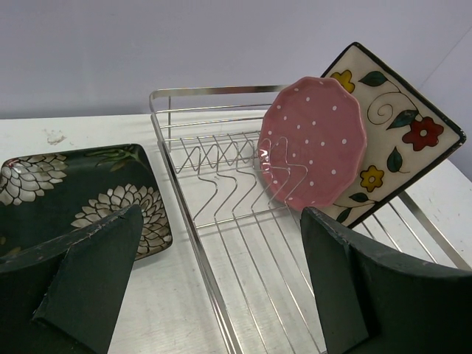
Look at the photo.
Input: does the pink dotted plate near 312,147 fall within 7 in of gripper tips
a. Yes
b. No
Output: b
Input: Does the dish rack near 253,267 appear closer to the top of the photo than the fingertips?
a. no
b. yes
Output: a
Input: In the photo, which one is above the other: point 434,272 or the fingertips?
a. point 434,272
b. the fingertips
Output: b
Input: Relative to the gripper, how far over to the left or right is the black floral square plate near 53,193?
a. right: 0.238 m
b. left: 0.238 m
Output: b
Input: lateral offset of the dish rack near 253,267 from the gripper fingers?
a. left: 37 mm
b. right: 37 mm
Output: b
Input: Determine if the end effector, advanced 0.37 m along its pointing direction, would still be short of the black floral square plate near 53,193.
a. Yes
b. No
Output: b
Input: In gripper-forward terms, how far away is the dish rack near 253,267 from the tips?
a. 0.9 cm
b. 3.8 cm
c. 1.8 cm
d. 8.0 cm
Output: d
